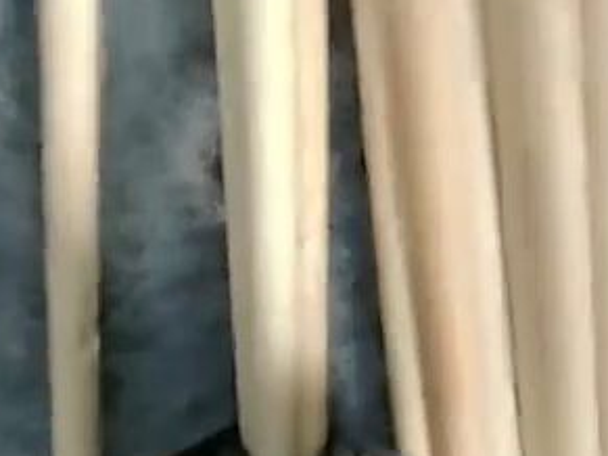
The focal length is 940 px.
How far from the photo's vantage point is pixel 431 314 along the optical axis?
0.357 ft

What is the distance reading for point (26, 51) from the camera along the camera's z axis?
9.6 cm

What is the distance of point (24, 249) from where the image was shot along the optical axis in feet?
0.34

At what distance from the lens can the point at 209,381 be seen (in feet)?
0.36

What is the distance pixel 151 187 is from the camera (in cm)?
10.1

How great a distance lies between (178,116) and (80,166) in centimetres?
1.1

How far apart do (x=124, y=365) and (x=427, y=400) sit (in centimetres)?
3.7

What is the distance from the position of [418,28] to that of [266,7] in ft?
0.05

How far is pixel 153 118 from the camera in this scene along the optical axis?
0.10m

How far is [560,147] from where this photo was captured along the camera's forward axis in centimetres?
10.2

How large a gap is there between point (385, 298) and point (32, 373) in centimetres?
4.2

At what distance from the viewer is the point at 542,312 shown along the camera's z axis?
0.11 meters

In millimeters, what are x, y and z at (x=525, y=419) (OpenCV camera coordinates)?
(28, 24, 117)

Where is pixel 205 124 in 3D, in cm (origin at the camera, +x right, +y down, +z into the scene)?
(-1.0, -1.1, 9.9)

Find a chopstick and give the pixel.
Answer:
[274, 235]
